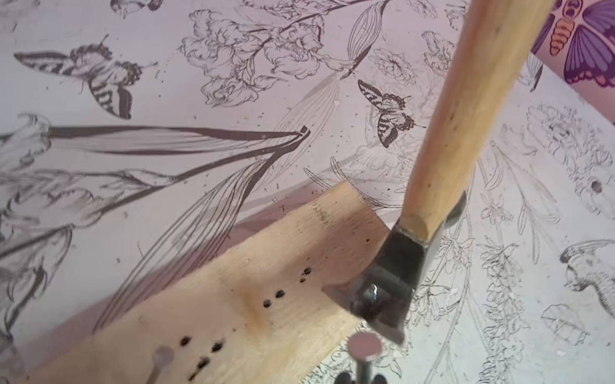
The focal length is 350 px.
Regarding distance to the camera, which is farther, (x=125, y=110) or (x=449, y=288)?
(x=125, y=110)

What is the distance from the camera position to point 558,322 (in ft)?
0.910

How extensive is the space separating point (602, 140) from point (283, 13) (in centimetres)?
47.5

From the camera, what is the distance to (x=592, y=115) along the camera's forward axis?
0.482 meters

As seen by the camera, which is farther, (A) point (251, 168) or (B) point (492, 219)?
(B) point (492, 219)

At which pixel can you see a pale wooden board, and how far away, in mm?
[203,348], 185 mm

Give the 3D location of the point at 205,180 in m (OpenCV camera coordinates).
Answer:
(-0.075, -0.008, 0.284)

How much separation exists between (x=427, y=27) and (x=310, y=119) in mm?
281

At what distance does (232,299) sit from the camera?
20.1cm

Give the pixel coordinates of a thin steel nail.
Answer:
(364, 348)

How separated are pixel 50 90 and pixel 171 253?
0.521ft

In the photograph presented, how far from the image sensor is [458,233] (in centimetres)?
30.6

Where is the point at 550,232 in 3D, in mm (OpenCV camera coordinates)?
(255, 40, 331)

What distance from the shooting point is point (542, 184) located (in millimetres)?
370

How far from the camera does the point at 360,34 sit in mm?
444

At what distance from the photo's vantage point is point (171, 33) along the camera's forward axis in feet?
1.194

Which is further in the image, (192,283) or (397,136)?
(397,136)

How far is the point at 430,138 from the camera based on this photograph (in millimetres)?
123

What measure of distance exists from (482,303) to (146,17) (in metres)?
0.396
